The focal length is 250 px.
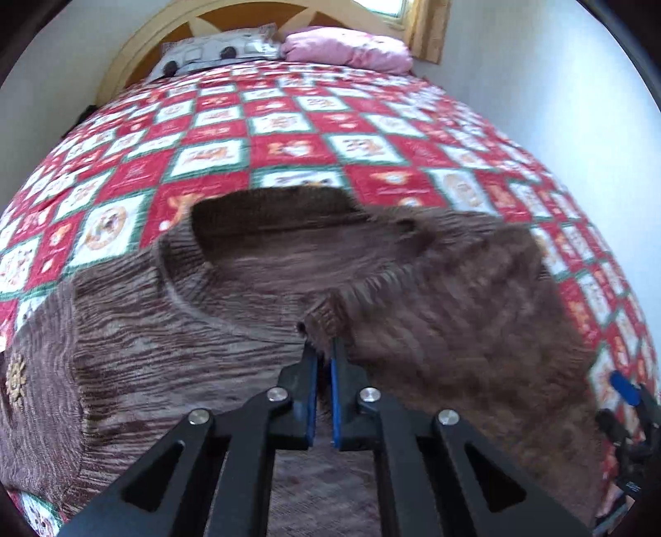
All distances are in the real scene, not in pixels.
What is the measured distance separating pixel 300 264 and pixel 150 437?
143mm

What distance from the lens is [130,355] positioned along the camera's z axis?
0.11m

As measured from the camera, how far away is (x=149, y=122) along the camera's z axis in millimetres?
335

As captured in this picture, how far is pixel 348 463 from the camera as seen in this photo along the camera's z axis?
0.10m

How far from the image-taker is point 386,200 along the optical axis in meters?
0.22

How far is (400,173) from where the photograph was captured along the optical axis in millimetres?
252

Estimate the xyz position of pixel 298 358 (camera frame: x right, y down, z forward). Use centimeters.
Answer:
(-1.3, 4.0, 12.9)

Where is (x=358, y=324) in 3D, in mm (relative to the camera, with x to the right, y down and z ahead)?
(20, 24, 140)

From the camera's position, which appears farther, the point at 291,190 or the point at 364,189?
the point at 364,189

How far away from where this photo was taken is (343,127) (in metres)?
0.32

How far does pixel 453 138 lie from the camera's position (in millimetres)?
373

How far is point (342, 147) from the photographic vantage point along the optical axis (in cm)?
27.8

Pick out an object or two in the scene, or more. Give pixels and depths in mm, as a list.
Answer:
- brown knit sweater [231, 297]: 145 mm

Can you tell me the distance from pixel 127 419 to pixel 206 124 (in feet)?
1.29

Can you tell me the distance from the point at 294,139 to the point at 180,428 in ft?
1.03

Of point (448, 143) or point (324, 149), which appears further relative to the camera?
point (448, 143)

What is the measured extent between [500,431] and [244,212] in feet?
0.72
